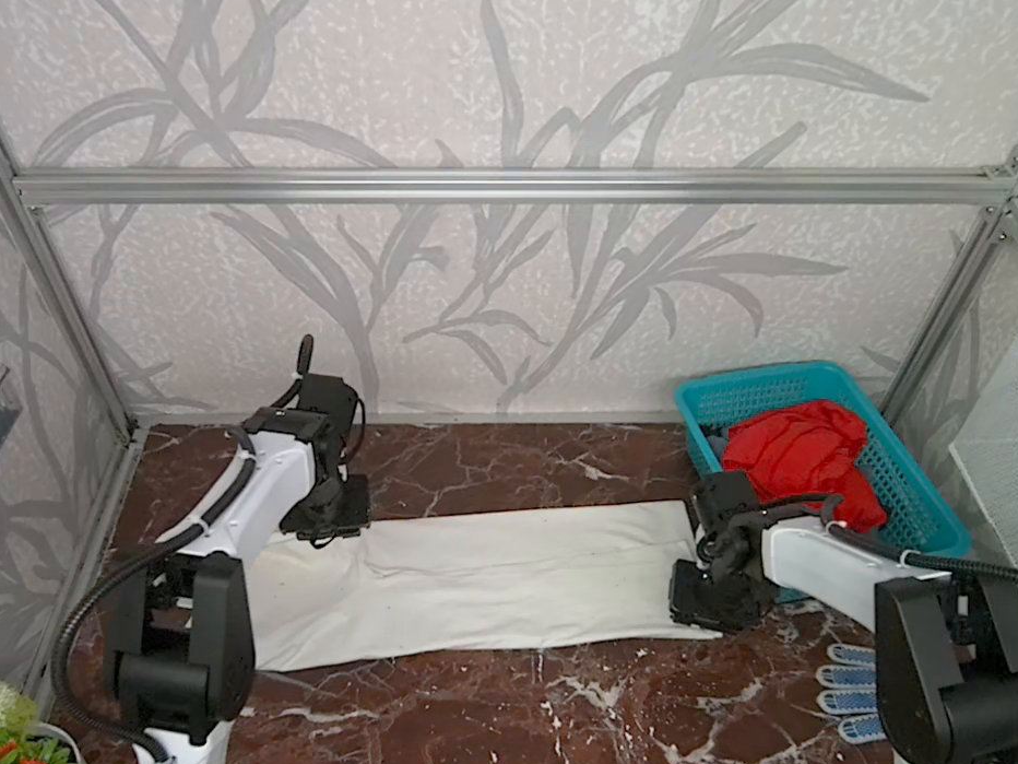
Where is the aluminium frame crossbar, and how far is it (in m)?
(34, 188), 0.958 m
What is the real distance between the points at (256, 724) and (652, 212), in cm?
79.6
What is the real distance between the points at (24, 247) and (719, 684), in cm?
101.1
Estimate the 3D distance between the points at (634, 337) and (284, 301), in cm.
50.4
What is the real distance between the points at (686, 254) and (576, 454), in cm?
31.9
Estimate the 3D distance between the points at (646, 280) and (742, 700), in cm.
56.4
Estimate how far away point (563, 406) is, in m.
1.272
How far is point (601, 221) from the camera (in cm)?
104.1
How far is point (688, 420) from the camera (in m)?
1.103
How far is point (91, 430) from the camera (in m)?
1.207
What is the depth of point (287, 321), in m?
1.153
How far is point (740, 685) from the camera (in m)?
0.964
